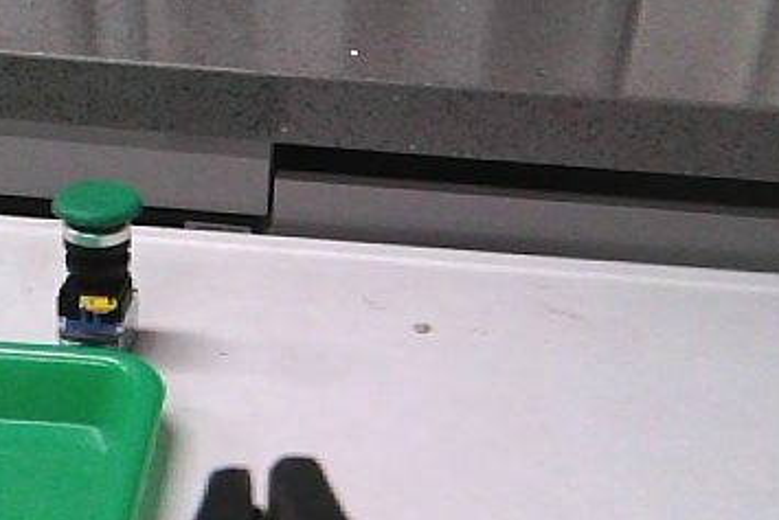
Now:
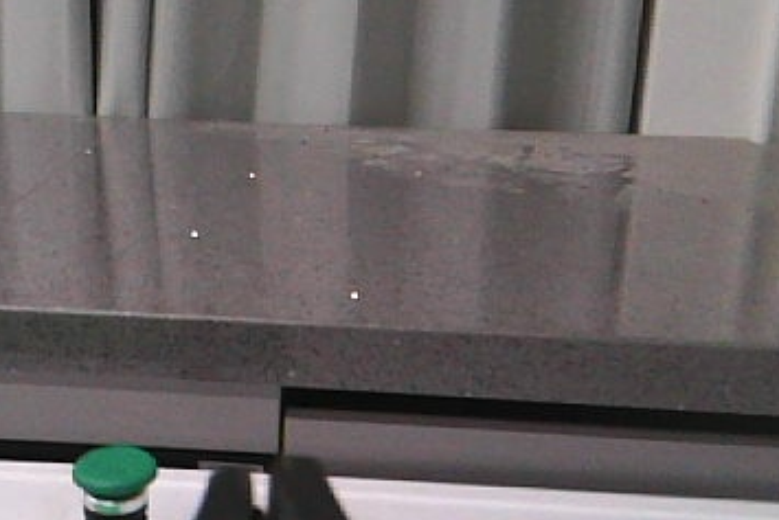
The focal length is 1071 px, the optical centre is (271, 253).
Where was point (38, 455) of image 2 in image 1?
[17, 209]
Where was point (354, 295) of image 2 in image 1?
[353, 52]
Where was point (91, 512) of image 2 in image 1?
[71, 244]
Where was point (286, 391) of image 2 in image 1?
[278, 149]
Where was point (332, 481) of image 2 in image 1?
[321, 244]
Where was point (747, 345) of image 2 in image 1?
[764, 106]
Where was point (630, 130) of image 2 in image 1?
out of view
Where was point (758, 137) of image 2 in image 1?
out of view
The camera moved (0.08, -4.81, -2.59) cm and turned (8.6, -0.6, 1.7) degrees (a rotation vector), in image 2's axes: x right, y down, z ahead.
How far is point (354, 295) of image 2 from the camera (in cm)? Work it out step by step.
Match in image 1: (353, 52)
Lens distortion: small
Corrected for the turn = (353, 52) rotated by (-8.6, 0.6, -1.7) degrees = (359, 212)
Parallax in y = 212 − 295 = -83 px
Pixels from centre = 212 − 253 = -41 px
Depth = (focal length × move down − pixels from centre × move ahead) ÷ parallax = (1071 × (-4.81) − (-41) × (-2.59)) ÷ (-83) = (-5151.51 − 106.19) ÷ (-83) = -5257.7 ÷ (-83) = 63.3 cm
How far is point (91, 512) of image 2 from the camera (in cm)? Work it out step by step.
Match in image 1: (71, 244)
Lens distortion: small
Corrected for the turn = (71, 244) rotated by (-8.6, 0.6, -1.7) degrees = (83, 411)
Parallax in y = 411 − 512 = -101 px
Pixels from centre = 411 − 253 = 158 px
Depth = (focal length × move down − pixels from centre × move ahead) ÷ parallax = (1071 × (-4.81) − 158 × (-2.59)) ÷ (-101) = (-5151.51 − (-409.22)) ÷ (-101) = -4742.29 ÷ (-101) = 47.0 cm
